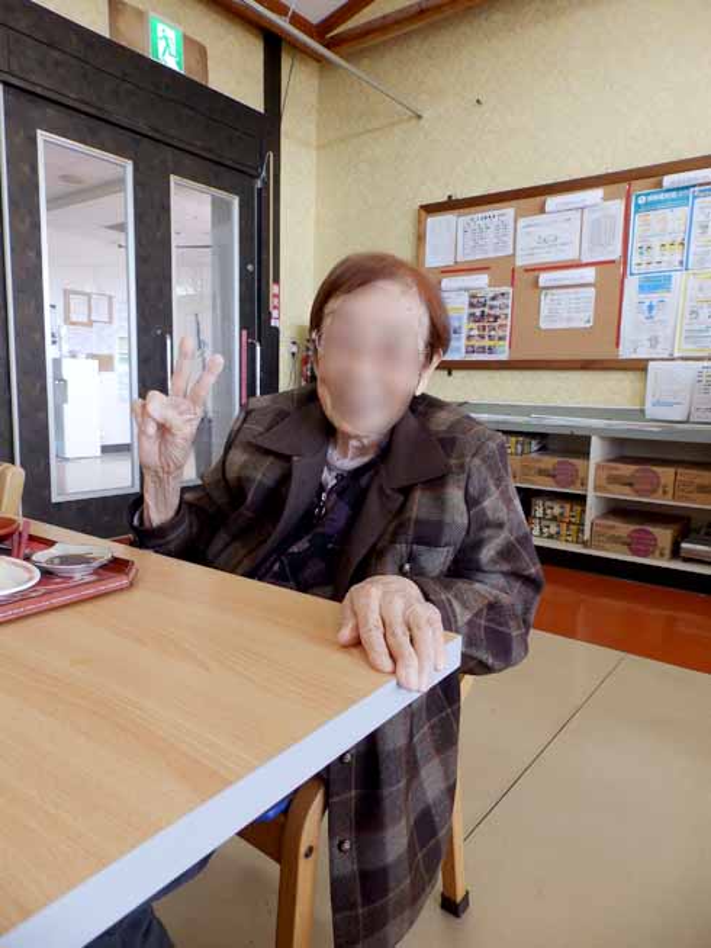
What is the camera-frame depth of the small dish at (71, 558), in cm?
72.5
